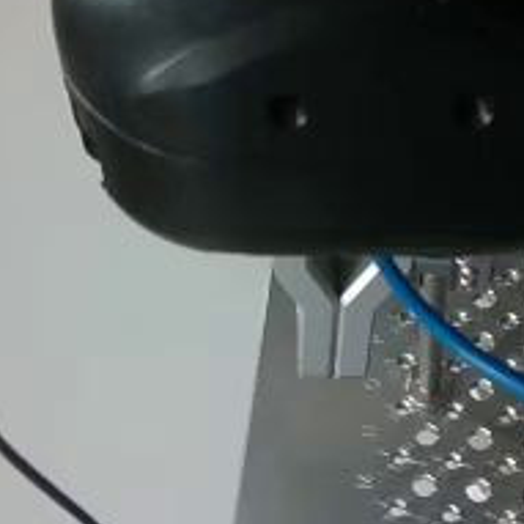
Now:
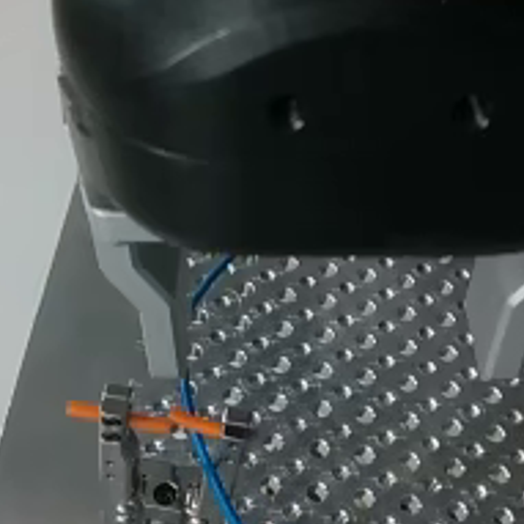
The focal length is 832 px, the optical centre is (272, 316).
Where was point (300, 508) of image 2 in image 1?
out of view
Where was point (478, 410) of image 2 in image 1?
out of view
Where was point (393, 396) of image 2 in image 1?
out of view
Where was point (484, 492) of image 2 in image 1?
out of view
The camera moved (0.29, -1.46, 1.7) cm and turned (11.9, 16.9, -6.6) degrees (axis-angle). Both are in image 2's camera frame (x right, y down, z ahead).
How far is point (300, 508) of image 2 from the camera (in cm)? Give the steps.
In image 1: out of view, so can't triangulate
Estimated depth ≈ 34.3 cm
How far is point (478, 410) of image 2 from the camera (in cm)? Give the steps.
In image 1: out of view, so can't triangulate
Estimated depth ≈ 38.4 cm
